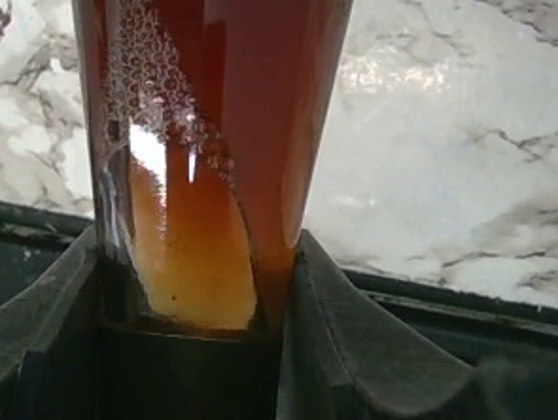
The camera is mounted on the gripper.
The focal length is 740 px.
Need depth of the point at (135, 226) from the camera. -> 115 mm
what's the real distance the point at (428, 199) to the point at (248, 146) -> 172 mm
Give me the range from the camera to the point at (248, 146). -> 111 mm
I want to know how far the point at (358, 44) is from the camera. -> 260 mm
